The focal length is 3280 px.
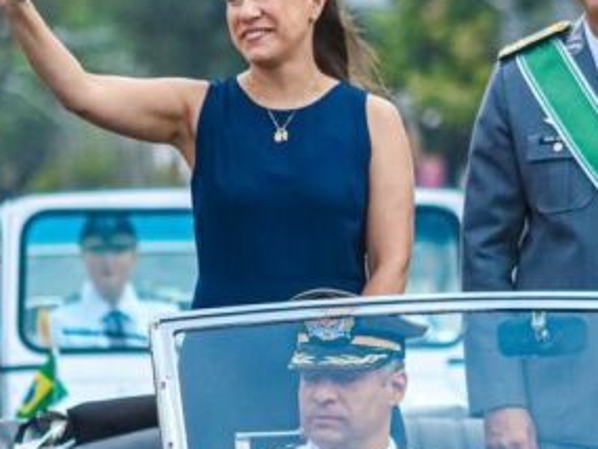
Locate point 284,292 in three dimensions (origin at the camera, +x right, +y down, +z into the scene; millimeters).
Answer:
(-32, 150, 7214)

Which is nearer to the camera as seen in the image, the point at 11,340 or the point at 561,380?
the point at 561,380

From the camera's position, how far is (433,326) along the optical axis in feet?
20.3

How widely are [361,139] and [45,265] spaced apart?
15.8 feet

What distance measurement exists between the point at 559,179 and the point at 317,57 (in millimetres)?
622

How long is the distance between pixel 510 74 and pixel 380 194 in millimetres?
517

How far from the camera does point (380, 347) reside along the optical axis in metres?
6.17

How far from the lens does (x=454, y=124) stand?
79.4 m

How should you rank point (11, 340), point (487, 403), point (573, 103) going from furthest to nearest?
point (11, 340), point (573, 103), point (487, 403)

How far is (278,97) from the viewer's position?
735 centimetres

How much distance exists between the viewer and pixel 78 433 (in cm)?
714

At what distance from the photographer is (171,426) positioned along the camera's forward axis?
6131 mm

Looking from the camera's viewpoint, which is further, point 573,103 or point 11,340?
point 11,340

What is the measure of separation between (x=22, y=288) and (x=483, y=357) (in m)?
5.96

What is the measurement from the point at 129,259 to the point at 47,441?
14.7ft

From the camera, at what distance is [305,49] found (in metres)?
7.33

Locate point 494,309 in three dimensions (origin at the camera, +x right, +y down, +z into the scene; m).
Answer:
(0.37, 0.16, 6.17)

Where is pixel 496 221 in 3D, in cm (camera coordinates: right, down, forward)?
(46, -1, 760)

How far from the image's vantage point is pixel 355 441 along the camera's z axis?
6.12 meters

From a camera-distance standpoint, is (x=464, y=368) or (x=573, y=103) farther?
(x=573, y=103)

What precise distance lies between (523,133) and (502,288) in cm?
37

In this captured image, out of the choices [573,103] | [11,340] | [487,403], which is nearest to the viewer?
[487,403]

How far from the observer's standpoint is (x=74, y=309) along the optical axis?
11760mm
